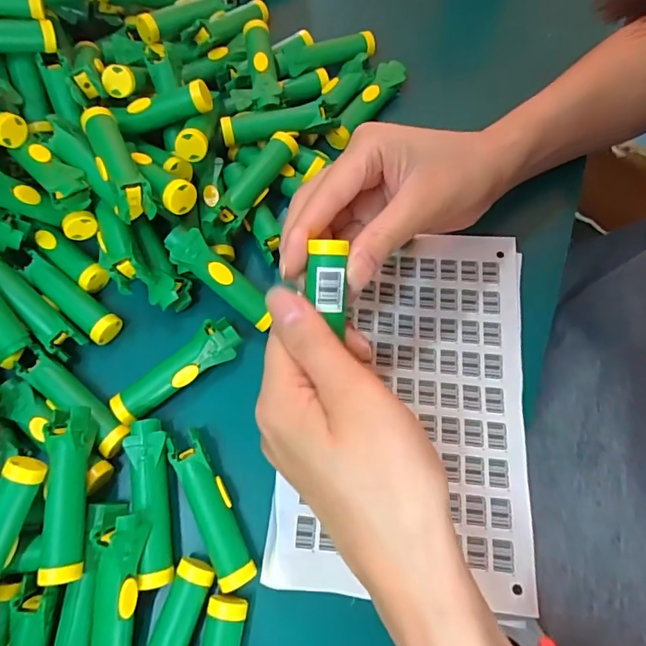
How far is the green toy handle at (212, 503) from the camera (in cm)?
26.0
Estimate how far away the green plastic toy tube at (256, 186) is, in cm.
31.4
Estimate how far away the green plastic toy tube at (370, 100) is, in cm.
35.9
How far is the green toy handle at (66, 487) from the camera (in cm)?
24.9
